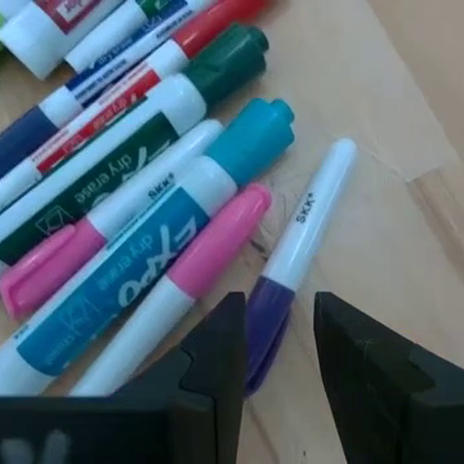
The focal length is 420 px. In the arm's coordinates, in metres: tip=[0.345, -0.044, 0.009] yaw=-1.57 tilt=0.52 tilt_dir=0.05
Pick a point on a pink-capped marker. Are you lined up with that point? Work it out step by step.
Pink-capped marker: pixel (184, 284)
Going straight down, the gripper lands at: (278, 304)
Gap right in the image ≈ -0.027 m
Gap up in the image ≈ 0.006 m
Image right, in the arm's axes = (cos(yaw), sin(yaw)) = (cos(-1.57), sin(-1.57)) = (0.001, -1.000)
Image up, in the arm's axes = (-sin(yaw), cos(yaw)) = (1.000, 0.001)
Move = gap right × image right + gap up × image up = -0.027 × (0.001, -1.000) + 0.006 × (1.000, 0.001) = (0.006, 0.027) m
Target = tip + move = (0.345, -0.044) + (0.006, 0.027) = (0.351, -0.017) m
Distance to move = √(0.006² + 0.027²) = 0.028 m
Lined up (within 0.02 m)? 0.028 ≥ 0.02, so no
